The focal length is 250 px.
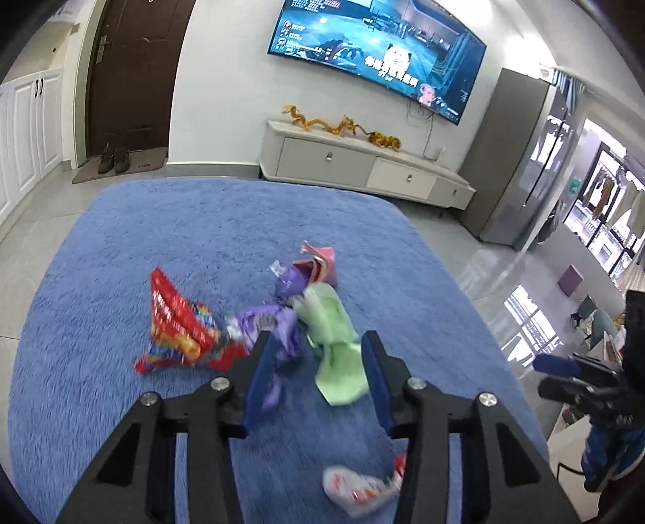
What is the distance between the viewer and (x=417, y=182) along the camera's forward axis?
1635 millimetres

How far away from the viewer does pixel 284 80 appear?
3.670 feet

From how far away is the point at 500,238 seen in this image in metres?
2.056

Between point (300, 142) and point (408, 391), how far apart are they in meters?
1.320

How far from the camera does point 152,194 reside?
31.9 cm

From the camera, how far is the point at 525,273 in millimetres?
1906

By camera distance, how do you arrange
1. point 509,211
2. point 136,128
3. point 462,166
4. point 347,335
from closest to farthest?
1. point 347,335
2. point 136,128
3. point 509,211
4. point 462,166

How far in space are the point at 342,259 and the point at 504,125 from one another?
92.50 inches

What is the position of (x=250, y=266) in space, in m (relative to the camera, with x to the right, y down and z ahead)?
(-0.076, -0.006, 0.270)

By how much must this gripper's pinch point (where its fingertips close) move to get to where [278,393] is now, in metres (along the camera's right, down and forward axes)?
(-0.031, 0.058, 0.040)

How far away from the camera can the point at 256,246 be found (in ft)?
0.966

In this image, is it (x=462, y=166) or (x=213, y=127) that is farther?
(x=462, y=166)

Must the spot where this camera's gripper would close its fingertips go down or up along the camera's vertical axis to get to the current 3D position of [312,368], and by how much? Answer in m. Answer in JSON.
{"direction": "down", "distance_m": 0.048}

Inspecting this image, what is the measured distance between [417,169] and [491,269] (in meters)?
0.978

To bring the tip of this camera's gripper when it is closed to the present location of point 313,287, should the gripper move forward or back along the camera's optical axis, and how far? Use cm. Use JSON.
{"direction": "forward", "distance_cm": 5.0}

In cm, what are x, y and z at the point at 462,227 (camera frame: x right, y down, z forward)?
(137.5, -42.3, 206.7)

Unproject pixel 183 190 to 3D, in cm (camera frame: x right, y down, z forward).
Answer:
(-22.0, -13.1, 34.5)

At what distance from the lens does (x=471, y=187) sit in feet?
6.304

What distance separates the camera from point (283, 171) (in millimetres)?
1277

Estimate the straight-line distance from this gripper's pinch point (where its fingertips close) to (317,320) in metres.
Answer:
0.049

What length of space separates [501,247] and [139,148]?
363.6 centimetres

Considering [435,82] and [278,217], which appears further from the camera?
[435,82]

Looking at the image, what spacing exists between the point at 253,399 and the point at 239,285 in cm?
18.4

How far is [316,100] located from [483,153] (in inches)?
63.62

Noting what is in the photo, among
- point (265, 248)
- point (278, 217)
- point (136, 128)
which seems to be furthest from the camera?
point (136, 128)

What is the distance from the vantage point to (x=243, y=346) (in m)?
0.161

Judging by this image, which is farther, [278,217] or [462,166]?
[462,166]
